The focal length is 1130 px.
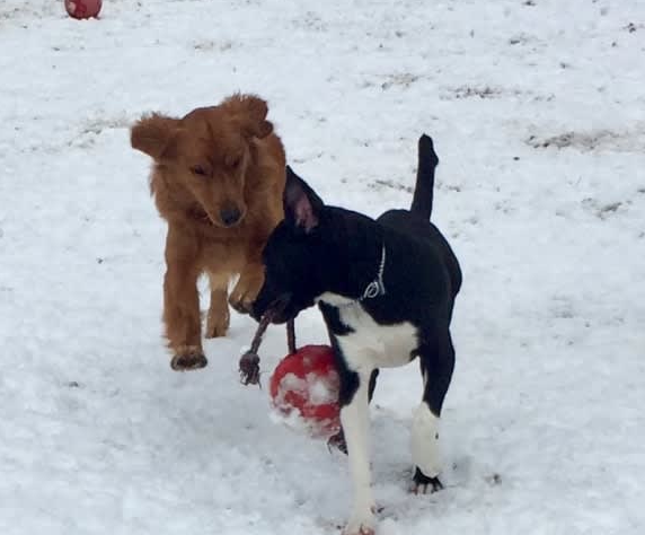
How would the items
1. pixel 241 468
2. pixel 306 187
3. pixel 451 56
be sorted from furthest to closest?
1. pixel 451 56
2. pixel 241 468
3. pixel 306 187

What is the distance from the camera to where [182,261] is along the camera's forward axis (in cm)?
530

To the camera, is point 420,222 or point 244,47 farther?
point 244,47

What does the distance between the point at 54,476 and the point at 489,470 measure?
172cm

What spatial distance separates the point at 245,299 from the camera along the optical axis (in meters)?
5.48

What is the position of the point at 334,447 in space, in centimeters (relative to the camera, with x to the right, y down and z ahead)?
(5, 75, 473)

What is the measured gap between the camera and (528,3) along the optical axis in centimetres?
1250

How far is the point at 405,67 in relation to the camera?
423 inches

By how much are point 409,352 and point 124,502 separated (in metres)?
1.22

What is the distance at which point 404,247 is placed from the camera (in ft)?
14.0

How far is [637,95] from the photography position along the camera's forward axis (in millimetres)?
9588

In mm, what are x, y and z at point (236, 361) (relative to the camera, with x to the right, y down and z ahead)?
(-437, 477, 5732)

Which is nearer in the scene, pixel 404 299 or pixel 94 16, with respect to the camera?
pixel 404 299

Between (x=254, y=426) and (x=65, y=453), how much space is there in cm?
86

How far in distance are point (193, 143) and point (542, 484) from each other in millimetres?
2092

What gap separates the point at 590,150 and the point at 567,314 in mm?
2855

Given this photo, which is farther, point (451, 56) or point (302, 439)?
point (451, 56)

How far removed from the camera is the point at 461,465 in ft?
15.0

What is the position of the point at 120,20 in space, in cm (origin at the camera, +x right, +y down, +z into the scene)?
(-224, -272, 1252)

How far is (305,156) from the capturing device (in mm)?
8732

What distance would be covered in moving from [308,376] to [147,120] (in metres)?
1.53

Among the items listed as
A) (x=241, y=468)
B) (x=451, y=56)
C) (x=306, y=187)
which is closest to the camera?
(x=306, y=187)

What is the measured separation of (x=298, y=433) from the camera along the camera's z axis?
15.7ft
